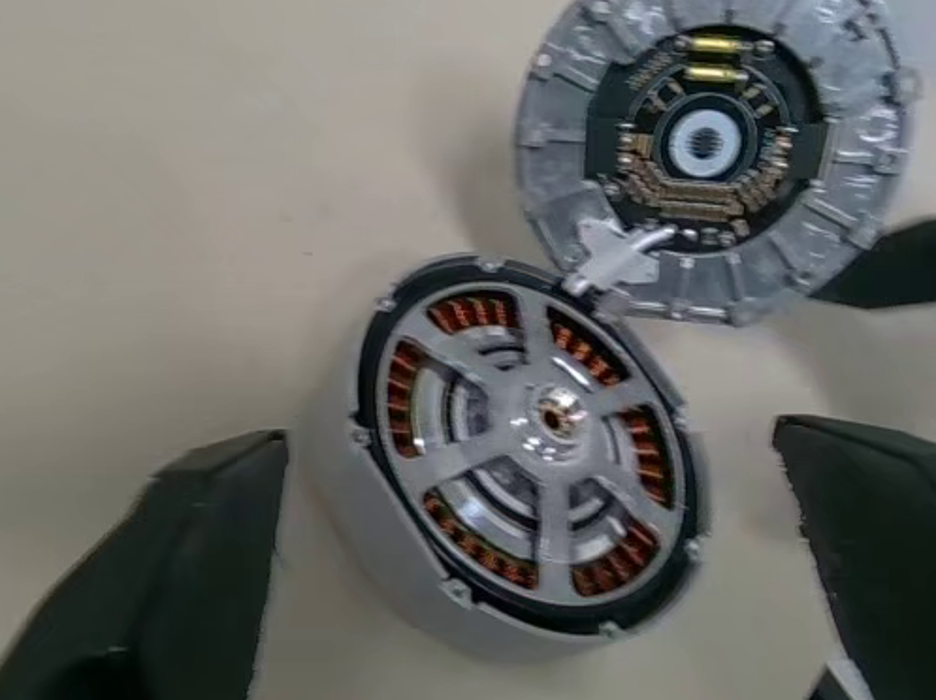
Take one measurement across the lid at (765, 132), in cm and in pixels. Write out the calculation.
True size ≈ 8.3 cm
Edges: (518, 108), (906, 146)
Size in pixels = √((906 - 518)² + (146 - 108)²) = 390 px
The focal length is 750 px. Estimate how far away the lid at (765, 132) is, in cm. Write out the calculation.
Distance from the camera = focal length × true size / size in pixels = 750 × 8.3 / 390 = 16.0 cm
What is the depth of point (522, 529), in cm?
14.6
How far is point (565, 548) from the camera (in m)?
0.148
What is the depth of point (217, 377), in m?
0.151
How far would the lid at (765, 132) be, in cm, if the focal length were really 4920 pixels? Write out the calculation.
Distance from the camera = focal length × true size / size in pixels = 4920 × 8.3 / 390 = 104.7 cm
